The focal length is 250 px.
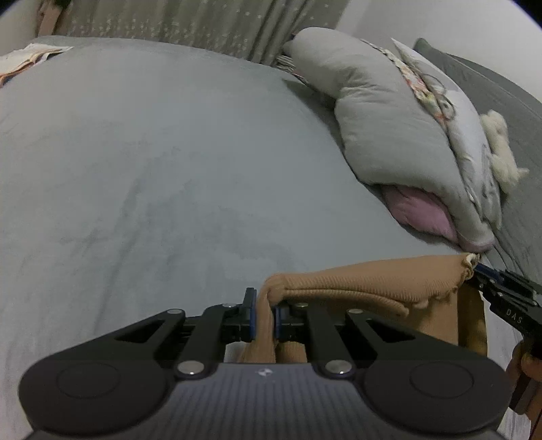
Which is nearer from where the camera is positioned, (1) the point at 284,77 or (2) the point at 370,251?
(2) the point at 370,251

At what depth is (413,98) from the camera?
46.5 cm

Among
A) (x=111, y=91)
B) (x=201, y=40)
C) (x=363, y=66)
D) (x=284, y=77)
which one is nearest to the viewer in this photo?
(x=111, y=91)

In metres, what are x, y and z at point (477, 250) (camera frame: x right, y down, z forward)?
(0.632, 0.049, 0.549)

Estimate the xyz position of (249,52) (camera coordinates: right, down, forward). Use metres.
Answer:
(-0.132, -1.492, 1.684)

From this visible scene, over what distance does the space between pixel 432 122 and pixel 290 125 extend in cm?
35.9

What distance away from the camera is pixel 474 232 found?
0.498 m

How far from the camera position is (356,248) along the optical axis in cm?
37.1

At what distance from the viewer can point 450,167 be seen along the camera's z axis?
426 mm

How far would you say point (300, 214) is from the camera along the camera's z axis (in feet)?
1.216

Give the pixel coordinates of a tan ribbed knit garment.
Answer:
[366,281]

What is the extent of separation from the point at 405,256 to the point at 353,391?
0.437 m

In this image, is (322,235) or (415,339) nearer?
(415,339)

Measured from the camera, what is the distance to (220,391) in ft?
0.167

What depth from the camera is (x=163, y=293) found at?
0.217 m

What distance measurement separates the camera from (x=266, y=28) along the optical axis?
1521 mm

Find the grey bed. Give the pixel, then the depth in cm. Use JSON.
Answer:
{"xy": [152, 152], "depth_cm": 33.6}

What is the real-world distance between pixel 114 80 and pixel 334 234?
2.064 ft

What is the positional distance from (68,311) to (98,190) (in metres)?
0.157
